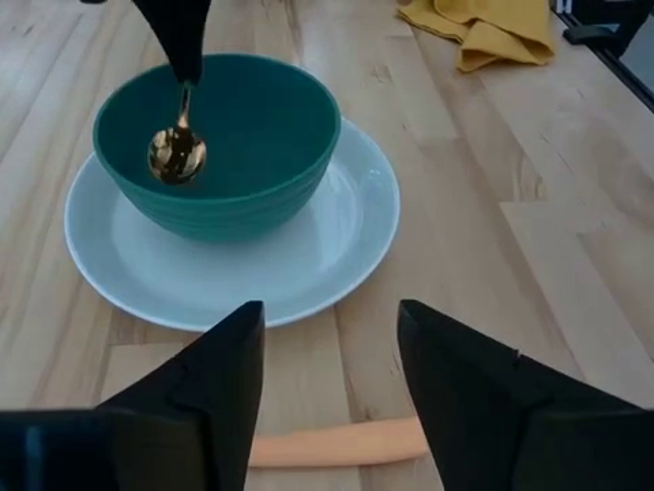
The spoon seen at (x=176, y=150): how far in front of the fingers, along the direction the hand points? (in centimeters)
16.9 cm

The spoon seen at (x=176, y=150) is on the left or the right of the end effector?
left

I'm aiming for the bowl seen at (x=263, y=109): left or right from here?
left

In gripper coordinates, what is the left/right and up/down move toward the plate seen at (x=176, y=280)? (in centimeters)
left by 8.7 cm; down by 5.8 cm

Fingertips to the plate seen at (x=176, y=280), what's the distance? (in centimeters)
19.3 cm

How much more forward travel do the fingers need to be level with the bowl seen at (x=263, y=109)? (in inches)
9.5 in

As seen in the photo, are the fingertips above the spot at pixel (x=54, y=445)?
yes

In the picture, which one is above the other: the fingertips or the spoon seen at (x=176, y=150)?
the spoon seen at (x=176, y=150)

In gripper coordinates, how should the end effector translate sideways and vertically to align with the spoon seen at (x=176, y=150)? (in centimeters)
left by 8.2 cm; up by 2.2 cm

